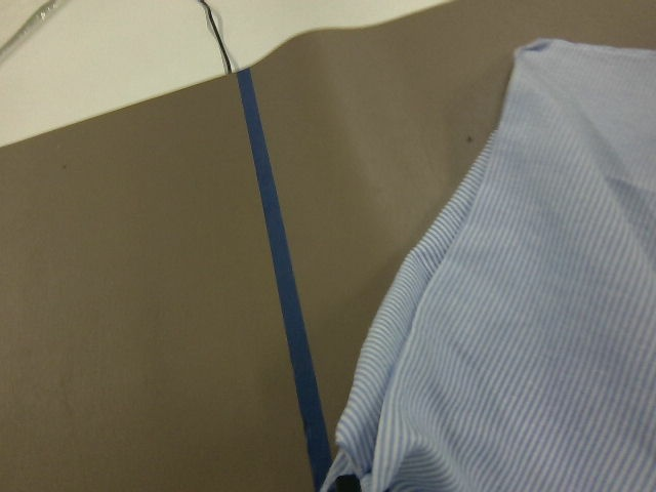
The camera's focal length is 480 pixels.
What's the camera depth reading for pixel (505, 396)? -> 19.7 cm.
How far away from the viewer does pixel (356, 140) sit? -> 28.8 cm.
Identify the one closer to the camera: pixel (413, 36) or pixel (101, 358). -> Pixel (101, 358).
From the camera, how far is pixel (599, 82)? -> 27.6 cm.
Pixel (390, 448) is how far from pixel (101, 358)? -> 16.4 cm.
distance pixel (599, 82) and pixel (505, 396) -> 19.5 cm.
